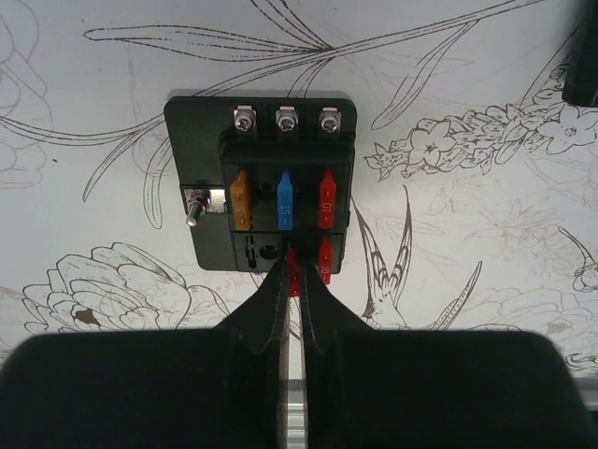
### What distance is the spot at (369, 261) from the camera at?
Roughly 18.3 cm.

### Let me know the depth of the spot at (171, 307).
That's 21.0 cm.

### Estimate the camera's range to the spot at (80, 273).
It's about 19.5 cm away.

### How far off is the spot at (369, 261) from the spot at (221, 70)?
It comes to 11.0 cm.

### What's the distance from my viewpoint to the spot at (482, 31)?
Estimated at 11.8 cm.

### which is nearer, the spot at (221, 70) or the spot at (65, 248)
The closer one is the spot at (221, 70).

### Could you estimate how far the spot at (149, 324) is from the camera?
The camera is 22.1 cm from the spot at (149, 324).

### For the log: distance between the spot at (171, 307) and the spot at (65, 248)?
The distance is about 6.3 cm.

